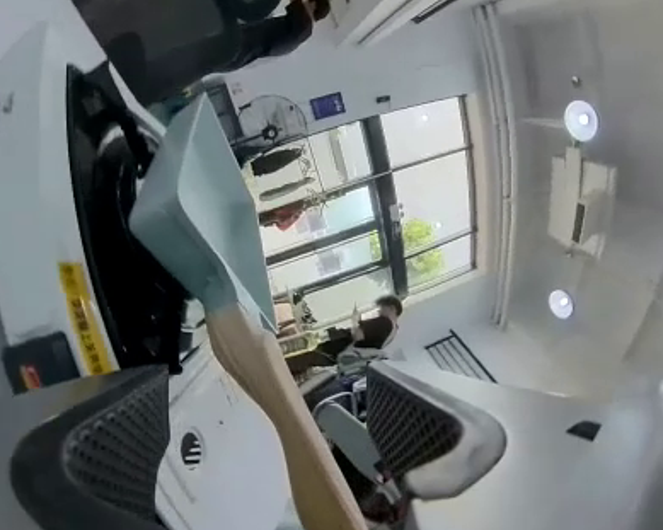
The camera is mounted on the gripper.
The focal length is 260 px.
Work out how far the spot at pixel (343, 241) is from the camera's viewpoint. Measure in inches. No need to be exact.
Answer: 163 inches or so.
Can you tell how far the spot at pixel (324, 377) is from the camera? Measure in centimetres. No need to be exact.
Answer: Roughly 187 centimetres from the viewpoint.
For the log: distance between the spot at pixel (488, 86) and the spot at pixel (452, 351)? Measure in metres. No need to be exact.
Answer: They're about 4.69 metres apart.
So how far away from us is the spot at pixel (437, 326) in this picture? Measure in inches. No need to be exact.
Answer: About 203 inches from the camera.
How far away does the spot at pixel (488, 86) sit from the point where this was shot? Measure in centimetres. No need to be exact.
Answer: The camera is 313 centimetres from the spot at pixel (488, 86).
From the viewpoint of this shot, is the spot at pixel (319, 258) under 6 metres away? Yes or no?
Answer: Yes
